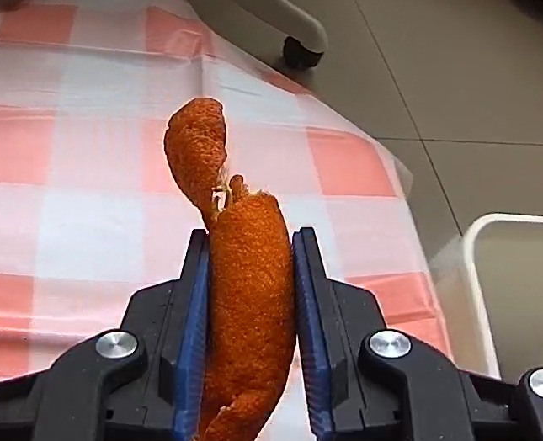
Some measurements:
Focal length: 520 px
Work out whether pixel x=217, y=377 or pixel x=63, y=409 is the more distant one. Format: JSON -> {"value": "pixel x=217, y=377"}
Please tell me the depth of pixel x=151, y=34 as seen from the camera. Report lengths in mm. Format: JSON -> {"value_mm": 357}
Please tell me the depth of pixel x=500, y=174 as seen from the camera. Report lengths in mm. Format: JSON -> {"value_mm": 804}
